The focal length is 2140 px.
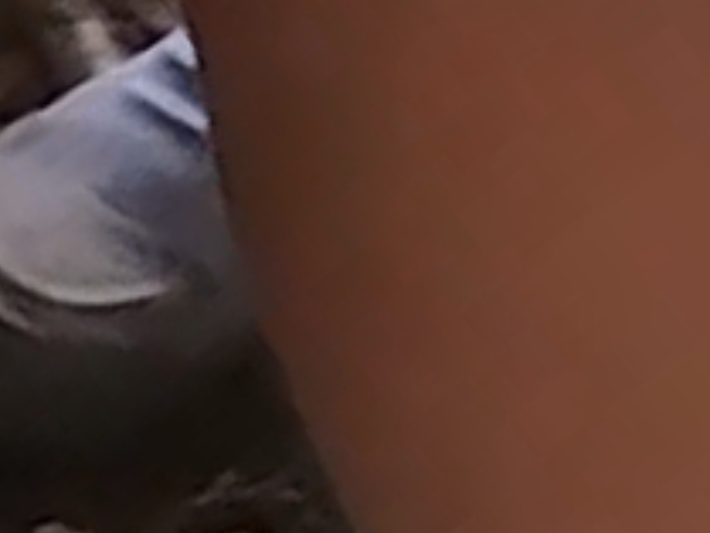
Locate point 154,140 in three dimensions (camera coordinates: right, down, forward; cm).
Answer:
(-6.0, -3.7, 63.4)

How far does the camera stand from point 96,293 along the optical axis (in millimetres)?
590

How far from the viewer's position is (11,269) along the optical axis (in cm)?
58.7

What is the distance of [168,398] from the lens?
0.664 metres

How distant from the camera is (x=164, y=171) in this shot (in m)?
0.620

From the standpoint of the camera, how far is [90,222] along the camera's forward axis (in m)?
0.602

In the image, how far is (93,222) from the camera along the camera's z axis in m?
0.603

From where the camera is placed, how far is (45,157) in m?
0.634

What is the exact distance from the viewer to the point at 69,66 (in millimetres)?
800

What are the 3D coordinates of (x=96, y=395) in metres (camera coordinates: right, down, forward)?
(-0.081, 0.041, 0.667)

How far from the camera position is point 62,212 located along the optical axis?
23.95 inches

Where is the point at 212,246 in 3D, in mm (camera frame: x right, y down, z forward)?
(-41, -6, 605)
